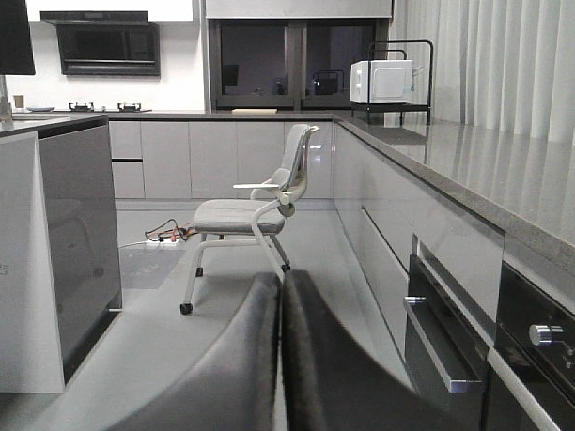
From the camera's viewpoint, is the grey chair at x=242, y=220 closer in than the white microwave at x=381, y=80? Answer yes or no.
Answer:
Yes.
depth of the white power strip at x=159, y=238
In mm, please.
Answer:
About 3257 millimeters.
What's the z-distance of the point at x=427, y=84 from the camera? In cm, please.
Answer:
About 323.7 centimeters.
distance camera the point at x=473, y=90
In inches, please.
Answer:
About 101.4 inches.
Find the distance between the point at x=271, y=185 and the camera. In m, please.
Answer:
About 2.041 meters.
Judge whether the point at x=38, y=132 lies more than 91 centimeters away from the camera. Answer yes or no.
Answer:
Yes.
